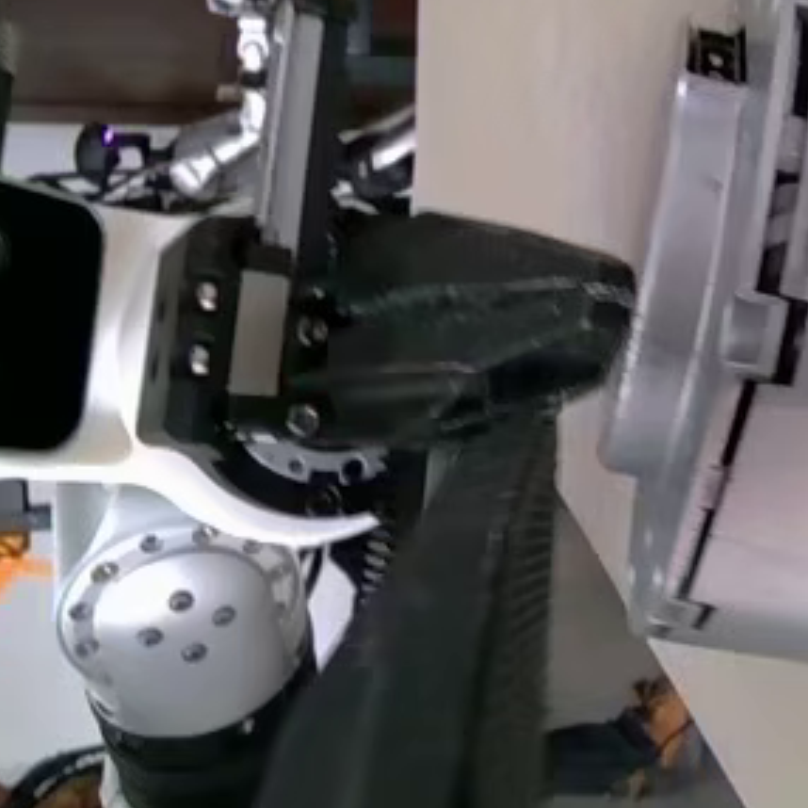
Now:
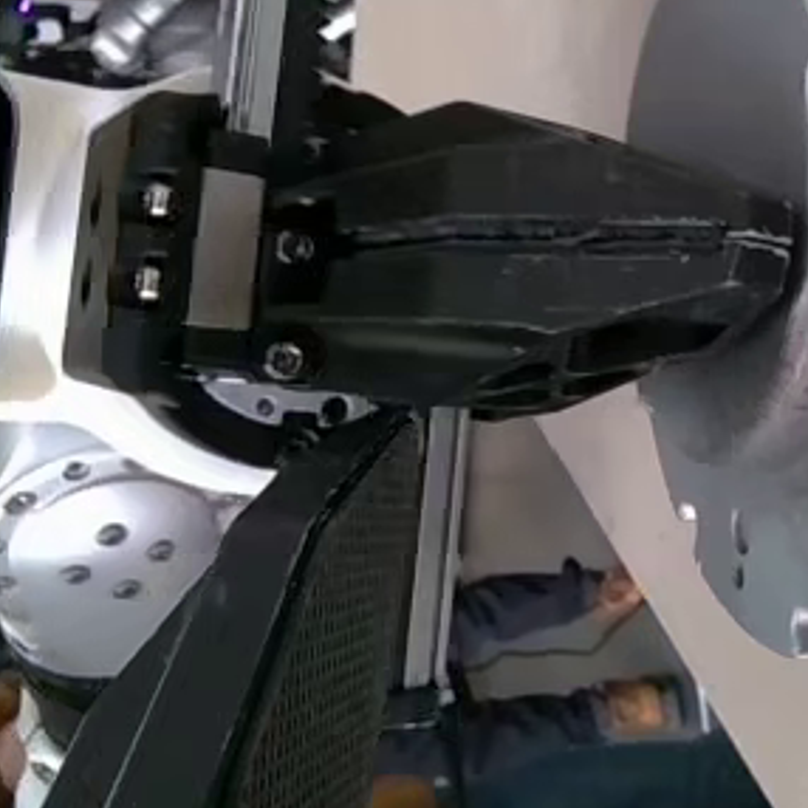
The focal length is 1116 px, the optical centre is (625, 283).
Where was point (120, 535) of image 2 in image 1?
[187, 601]
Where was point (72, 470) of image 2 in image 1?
[147, 543]
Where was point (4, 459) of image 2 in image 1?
[91, 534]
